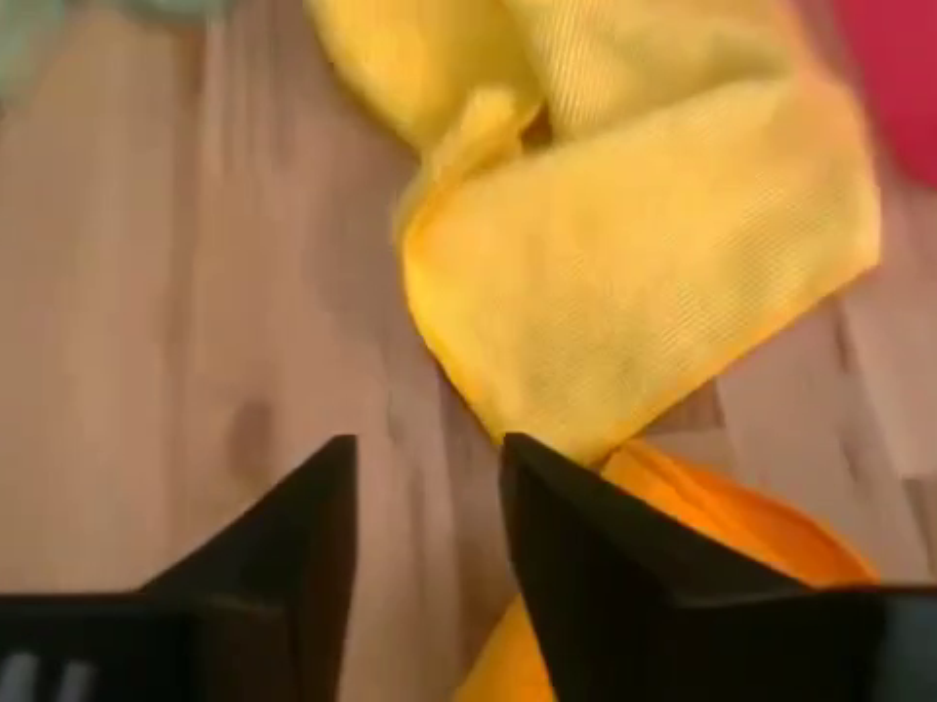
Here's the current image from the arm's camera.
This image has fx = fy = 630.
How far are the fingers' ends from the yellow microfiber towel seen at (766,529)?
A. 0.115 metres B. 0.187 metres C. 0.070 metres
A
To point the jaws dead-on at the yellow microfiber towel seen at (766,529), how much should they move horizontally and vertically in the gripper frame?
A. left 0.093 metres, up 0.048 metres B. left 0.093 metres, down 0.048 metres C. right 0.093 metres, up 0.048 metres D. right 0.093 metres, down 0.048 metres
D
